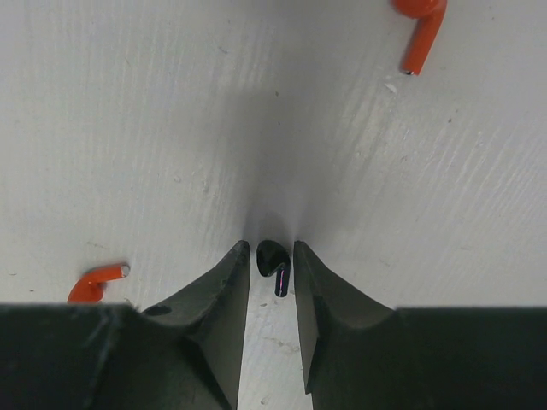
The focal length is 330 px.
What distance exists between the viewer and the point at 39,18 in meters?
0.12

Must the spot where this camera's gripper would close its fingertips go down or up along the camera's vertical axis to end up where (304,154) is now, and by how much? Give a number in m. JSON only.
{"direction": "up", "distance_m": 0.039}

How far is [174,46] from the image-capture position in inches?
4.63

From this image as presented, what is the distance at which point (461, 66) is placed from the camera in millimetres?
115

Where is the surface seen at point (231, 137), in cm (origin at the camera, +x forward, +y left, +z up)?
(13.1, 1.7, 2.8)

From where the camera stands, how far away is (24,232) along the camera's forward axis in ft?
0.51

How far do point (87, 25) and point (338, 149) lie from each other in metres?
0.10

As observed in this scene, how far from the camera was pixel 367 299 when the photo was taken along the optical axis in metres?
0.08

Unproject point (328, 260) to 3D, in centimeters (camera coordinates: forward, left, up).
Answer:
(15.4, -2.5, -2.5)

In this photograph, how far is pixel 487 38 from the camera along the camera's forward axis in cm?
11.1

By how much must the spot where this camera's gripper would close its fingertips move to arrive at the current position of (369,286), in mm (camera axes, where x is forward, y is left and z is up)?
(10, -47, -21)

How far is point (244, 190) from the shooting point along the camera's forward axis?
5.54 inches

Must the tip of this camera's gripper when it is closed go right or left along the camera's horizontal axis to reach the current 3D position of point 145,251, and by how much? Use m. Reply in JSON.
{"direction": "left", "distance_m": 0.060}

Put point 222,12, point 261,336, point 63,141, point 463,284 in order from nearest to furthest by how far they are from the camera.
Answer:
point 222,12 < point 63,141 < point 463,284 < point 261,336

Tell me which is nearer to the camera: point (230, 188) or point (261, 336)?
point (230, 188)

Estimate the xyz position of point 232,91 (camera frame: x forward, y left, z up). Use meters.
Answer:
(0.123, 0.016, 0.043)

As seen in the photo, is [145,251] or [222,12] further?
[145,251]

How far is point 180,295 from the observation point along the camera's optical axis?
0.280 ft

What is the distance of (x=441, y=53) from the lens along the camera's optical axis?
114 millimetres

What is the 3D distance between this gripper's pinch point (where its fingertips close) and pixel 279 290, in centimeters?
2.6

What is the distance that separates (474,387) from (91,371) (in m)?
0.04

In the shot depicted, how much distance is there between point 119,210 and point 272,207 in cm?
6.9

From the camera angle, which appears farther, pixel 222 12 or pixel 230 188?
pixel 230 188

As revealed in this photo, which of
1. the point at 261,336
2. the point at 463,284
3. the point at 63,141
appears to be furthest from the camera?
the point at 261,336

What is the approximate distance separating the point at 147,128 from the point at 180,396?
0.347 ft

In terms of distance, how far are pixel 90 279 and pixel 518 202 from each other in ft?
0.64

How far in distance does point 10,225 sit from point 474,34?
207mm
